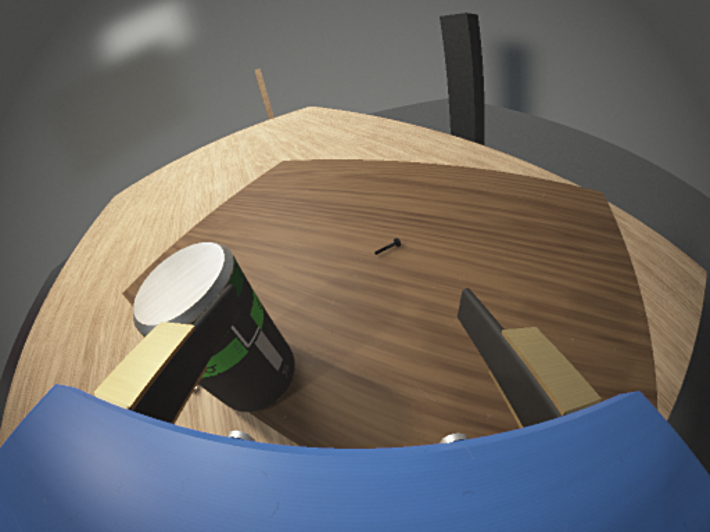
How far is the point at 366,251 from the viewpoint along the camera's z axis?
29.8 centimetres

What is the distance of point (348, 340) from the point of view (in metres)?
0.22

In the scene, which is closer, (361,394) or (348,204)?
(361,394)

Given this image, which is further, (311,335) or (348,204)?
(348,204)

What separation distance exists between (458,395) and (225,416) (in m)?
0.18

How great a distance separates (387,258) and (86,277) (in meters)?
0.65

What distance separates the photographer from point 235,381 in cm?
14.9

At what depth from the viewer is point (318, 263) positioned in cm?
29.7

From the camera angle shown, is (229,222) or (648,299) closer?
(648,299)

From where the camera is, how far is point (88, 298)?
35.5cm

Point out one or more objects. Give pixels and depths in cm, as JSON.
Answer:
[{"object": "bolt", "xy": [388, 247], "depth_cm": 28.7}, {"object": "can", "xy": [248, 347], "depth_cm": 14.9}]

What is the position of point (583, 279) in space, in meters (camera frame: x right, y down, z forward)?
(0.223, 0.013, 0.209)

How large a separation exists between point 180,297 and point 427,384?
16.4 centimetres

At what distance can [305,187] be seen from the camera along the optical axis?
45.4 cm

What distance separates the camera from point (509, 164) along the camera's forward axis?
16.16 inches

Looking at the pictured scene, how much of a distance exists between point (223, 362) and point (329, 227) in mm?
235

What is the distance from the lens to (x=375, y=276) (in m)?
0.27

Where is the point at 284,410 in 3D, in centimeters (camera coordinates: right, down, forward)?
(-5.1, 10.6, 18.0)
